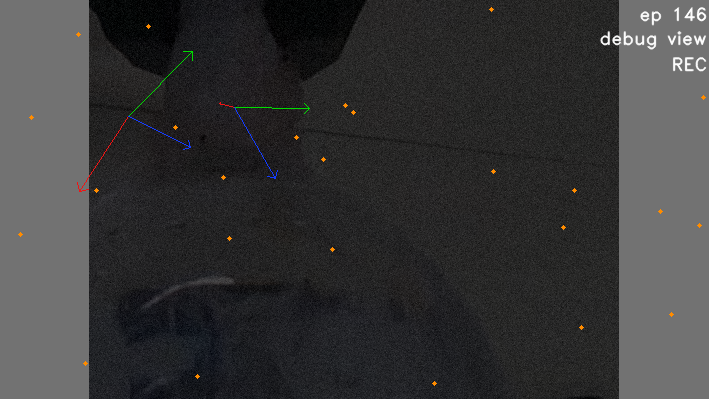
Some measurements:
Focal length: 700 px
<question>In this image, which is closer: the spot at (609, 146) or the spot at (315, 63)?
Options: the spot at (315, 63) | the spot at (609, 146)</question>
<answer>the spot at (315, 63)</answer>
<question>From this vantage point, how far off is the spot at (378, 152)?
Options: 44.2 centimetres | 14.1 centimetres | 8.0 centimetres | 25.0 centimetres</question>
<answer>25.0 centimetres</answer>
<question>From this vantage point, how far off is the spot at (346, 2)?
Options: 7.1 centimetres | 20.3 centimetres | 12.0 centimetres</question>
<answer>7.1 centimetres</answer>
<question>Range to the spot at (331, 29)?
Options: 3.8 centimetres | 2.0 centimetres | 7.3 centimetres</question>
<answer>7.3 centimetres</answer>
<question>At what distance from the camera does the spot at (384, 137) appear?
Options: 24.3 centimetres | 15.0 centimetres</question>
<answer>24.3 centimetres</answer>
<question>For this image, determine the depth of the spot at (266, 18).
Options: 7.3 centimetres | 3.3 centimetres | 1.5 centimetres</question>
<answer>7.3 centimetres</answer>
